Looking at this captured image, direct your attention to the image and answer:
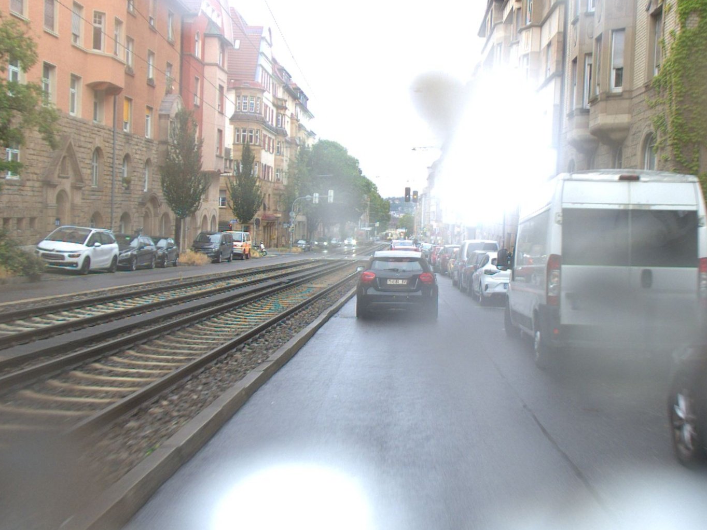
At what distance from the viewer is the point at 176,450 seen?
234 inches

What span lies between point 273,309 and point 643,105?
12.1 m

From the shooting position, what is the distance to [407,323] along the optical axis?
17326 mm

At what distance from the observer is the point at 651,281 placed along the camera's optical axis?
10134 mm

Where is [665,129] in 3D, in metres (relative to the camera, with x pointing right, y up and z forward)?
(8.25, 3.43, 21.72)

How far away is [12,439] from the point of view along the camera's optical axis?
6925mm

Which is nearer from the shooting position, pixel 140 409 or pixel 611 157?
pixel 140 409

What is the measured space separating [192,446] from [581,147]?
25640 mm

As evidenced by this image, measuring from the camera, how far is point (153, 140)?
5428 cm

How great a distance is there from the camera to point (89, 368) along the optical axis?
10430mm

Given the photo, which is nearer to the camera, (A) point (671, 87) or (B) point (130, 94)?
(A) point (671, 87)

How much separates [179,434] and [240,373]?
3.67 m

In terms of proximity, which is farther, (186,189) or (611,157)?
(186,189)

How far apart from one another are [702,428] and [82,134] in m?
40.4

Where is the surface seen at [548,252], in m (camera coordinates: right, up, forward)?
(2.46, 0.15, 10.50)

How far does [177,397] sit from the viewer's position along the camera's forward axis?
850 centimetres

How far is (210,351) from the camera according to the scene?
41.6ft

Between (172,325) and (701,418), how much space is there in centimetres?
1021

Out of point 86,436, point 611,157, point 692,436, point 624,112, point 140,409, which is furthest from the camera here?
point 611,157

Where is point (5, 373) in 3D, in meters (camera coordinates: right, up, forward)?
(-3.91, -1.16, 9.70)

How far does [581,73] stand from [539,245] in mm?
19974

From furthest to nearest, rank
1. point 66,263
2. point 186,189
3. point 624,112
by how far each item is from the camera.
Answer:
point 186,189
point 66,263
point 624,112

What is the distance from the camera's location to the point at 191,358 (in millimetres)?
11904
